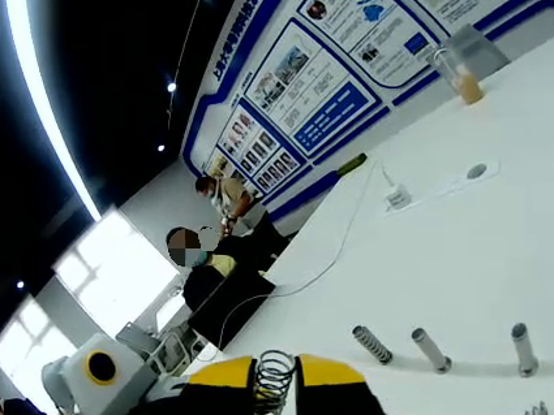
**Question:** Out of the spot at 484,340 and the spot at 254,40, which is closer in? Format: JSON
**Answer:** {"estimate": "spot at 484,340"}

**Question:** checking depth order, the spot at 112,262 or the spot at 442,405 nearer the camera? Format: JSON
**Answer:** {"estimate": "spot at 442,405"}

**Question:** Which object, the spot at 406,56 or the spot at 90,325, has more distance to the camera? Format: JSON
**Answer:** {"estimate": "spot at 90,325"}

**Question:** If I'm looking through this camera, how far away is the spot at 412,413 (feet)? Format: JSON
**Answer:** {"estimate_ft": 0.5}

